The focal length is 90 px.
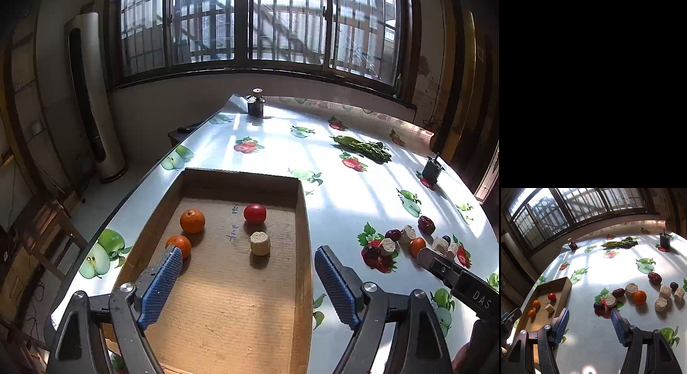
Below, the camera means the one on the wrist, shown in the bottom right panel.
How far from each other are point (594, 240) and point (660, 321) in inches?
25.43

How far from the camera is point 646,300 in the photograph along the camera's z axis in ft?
0.589

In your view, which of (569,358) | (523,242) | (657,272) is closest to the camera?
(569,358)

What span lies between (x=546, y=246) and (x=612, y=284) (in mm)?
1619

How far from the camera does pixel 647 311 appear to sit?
6.35 inches

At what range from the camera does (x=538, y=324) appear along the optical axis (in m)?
0.235

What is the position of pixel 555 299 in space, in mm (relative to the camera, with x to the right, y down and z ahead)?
(-143, 67, 296)

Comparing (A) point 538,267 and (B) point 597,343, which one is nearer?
(B) point 597,343

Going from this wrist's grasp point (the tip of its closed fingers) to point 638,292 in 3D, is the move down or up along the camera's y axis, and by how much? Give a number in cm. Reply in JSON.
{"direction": "up", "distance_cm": 2.0}

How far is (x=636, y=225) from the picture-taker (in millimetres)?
484

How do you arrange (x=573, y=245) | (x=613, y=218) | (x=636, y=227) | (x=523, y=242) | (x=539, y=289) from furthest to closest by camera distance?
(x=523, y=242) → (x=613, y=218) → (x=573, y=245) → (x=636, y=227) → (x=539, y=289)

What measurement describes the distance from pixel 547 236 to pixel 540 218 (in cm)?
41.9

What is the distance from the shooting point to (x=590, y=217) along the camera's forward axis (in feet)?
3.675

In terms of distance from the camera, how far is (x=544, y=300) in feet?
1.036

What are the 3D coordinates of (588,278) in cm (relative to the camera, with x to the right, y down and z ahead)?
(-2.0, -1.0, 31.7)

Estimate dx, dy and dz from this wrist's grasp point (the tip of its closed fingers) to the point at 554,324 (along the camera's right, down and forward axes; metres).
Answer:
(-0.033, -0.002, -0.055)

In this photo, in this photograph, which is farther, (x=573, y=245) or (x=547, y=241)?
(x=547, y=241)

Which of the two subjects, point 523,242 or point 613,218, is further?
point 523,242

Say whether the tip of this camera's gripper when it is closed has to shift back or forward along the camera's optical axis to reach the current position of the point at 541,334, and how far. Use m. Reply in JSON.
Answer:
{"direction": "back", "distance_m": 0.072}

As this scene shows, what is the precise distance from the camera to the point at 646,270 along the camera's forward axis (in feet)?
0.796

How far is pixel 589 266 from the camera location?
37.3 centimetres

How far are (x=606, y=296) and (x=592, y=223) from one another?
3.941ft

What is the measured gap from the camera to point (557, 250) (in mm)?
1441

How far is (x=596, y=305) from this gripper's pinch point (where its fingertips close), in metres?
0.080

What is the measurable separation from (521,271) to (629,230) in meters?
1.995

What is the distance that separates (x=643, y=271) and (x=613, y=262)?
0.122m

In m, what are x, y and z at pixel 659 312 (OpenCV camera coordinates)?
(0.148, 0.066, 0.145)
